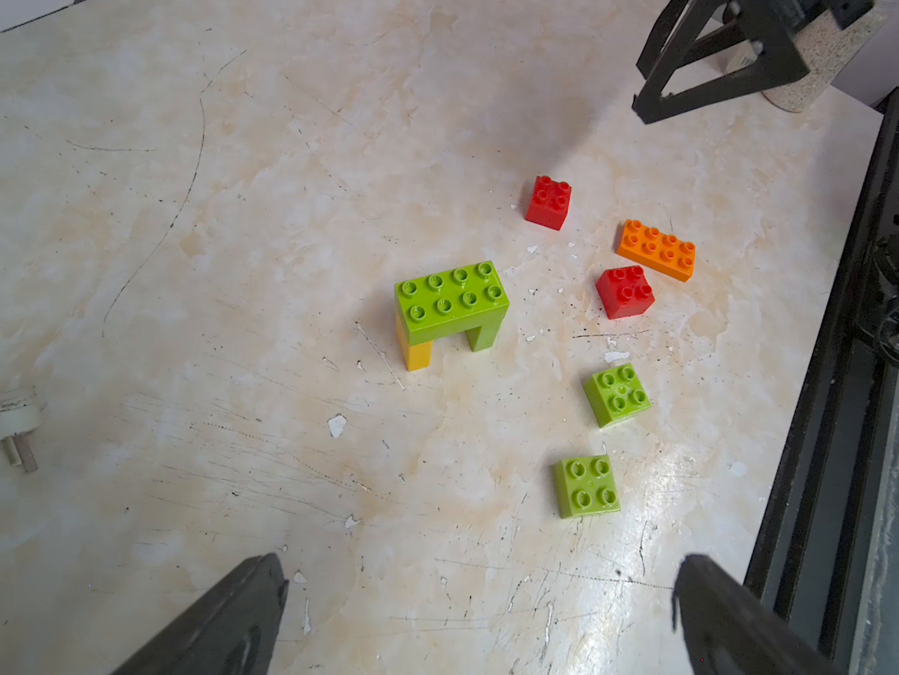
Which side should I shove the green brick at (587, 489) from, left or right, so it slides out of the frame across the more distant side edge?
Answer: right
If the green brick at (587, 489) were pushed directly toward the centre of the photo, which way would it move in the image, right or left?
Answer: left
